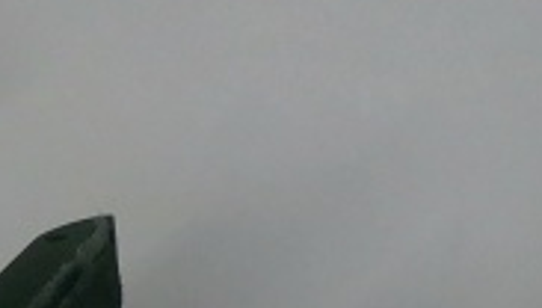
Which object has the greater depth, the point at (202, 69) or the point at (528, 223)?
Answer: the point at (202, 69)
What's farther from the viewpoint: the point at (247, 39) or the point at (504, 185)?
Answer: the point at (247, 39)
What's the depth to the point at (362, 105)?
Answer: 0.238 meters
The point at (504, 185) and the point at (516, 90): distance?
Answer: 0.046 meters
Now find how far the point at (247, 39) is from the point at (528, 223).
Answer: 0.126 meters
